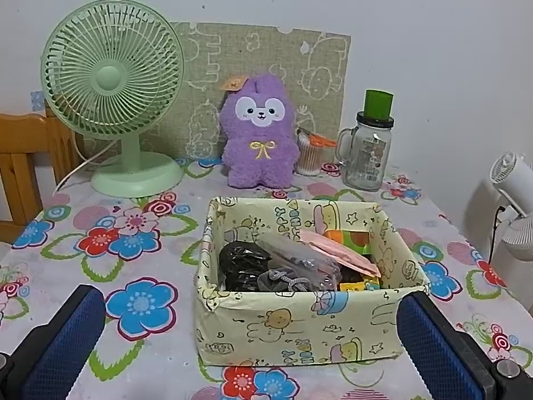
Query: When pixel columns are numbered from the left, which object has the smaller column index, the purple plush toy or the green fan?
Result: The green fan
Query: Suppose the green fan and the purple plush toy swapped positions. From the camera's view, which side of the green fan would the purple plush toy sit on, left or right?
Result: Left
